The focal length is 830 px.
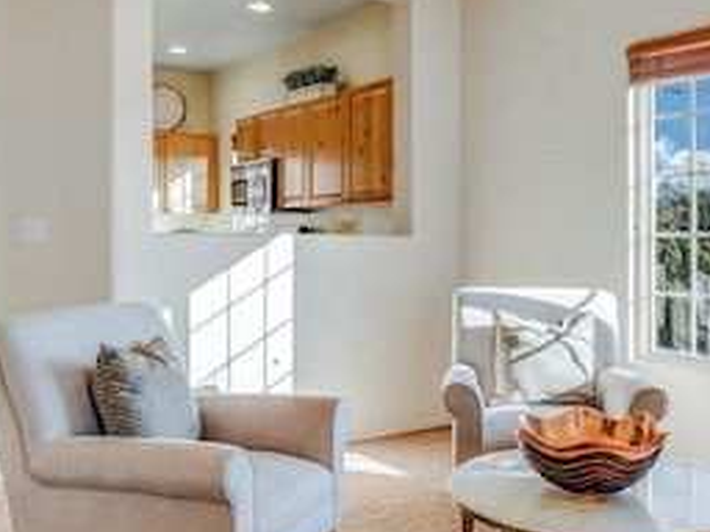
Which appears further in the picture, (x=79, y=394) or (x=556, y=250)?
(x=556, y=250)

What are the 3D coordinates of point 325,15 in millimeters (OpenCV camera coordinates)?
(-185, -1734, 5782)

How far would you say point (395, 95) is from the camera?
487 centimetres

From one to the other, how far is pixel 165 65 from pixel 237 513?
615 cm

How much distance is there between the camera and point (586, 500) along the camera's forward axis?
2.02m

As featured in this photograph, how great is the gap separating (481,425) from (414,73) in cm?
241

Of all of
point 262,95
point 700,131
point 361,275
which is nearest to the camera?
point 700,131

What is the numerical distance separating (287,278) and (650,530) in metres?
2.80

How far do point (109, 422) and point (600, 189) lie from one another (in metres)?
2.64

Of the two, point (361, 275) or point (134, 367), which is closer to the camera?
point (134, 367)

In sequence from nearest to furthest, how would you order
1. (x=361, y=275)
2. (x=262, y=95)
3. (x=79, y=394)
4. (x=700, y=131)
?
(x=79, y=394), (x=700, y=131), (x=361, y=275), (x=262, y=95)

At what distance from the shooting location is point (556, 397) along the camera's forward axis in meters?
3.31

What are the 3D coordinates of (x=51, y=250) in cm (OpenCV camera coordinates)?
(-139, -7, 395)

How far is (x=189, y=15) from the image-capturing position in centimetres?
585

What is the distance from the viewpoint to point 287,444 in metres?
2.56

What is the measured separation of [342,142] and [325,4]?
91 cm

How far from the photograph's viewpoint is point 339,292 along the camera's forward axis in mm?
4546

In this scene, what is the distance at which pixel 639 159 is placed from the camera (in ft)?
12.7

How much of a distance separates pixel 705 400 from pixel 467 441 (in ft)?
3.98

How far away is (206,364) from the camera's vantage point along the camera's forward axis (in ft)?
13.6

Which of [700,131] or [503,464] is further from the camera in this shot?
[700,131]

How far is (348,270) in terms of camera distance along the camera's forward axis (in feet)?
15.0

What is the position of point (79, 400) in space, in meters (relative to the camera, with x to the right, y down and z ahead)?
(-0.76, 0.37, 2.37)
